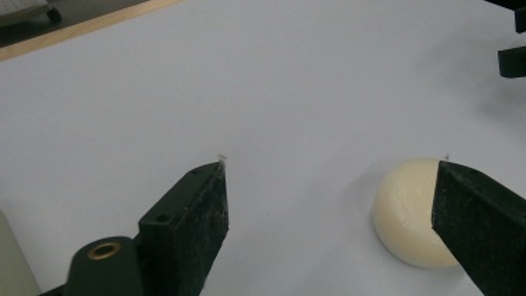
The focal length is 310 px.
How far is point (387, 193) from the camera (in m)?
0.18
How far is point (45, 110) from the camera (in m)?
0.26
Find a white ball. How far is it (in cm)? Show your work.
Position in the image: (404, 202)
Endpoints: (400, 166), (420, 265)
Apparent span = √((420 - 400)² + (265 - 166)²) = 101 px
Actual span ≈ 5.8 cm
Distance from the camera = focal length × actual span / apparent span = 310 × 5.8 / 101 = 17.8 cm
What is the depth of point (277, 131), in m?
0.25
